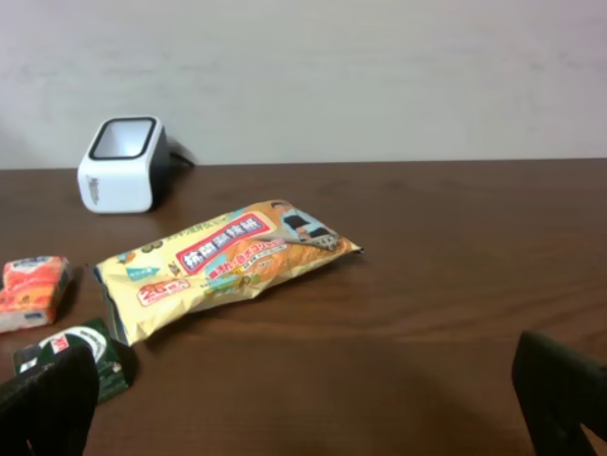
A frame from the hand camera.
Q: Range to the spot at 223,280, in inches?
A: From the viewpoint of this photo, the spot at 223,280 is 13.0 in away.
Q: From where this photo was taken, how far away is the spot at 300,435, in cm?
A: The spot at 300,435 sits 25.5 cm from the camera.
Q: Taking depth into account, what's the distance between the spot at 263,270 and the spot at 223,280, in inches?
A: The distance of the spot at 263,270 from the spot at 223,280 is about 1.3 in.
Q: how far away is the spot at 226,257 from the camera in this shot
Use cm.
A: The estimated depth of the spot at 226,257 from the camera is 34.6 cm.
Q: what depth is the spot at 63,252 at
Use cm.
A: Looking through the camera, the spot at 63,252 is about 44.0 cm away.
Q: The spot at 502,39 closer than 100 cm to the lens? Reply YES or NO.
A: YES.
